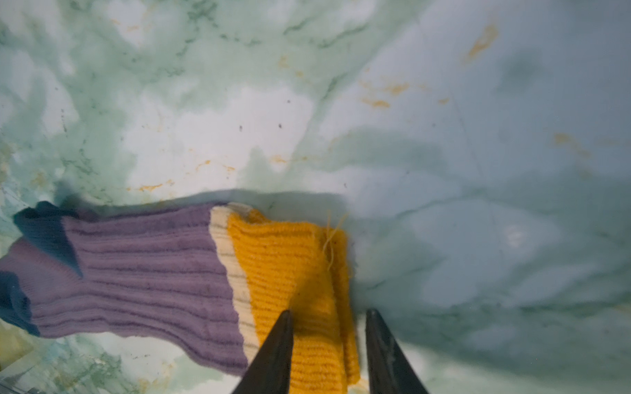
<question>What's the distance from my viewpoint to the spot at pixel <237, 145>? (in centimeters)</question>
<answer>~9.6 centimeters</answer>
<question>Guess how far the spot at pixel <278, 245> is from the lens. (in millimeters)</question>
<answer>~88 millimeters</answer>
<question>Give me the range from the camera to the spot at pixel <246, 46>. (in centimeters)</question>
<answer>~8.2 centimeters</answer>
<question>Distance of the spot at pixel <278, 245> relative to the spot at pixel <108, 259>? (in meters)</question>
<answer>~0.119 meters</answer>
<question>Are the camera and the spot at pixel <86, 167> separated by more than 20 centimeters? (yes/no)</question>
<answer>no</answer>
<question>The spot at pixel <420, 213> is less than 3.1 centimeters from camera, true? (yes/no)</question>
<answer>no</answer>
